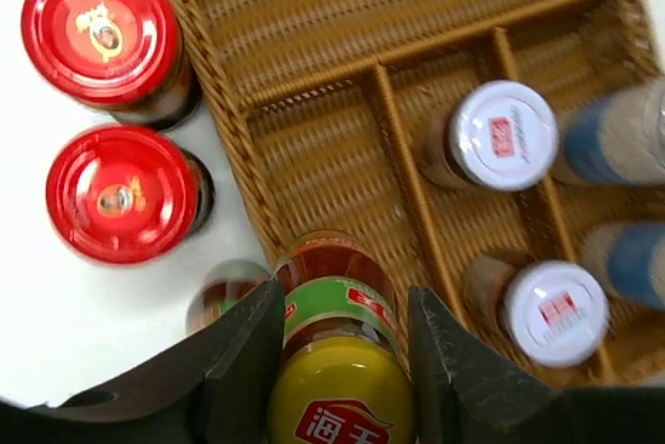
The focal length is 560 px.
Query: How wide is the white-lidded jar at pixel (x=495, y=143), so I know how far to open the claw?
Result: Roughly 7.6 cm.
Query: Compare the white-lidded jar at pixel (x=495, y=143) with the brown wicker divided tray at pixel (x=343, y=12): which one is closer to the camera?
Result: The white-lidded jar.
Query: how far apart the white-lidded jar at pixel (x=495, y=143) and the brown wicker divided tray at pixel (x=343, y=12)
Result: Straight line: 15.7 cm.
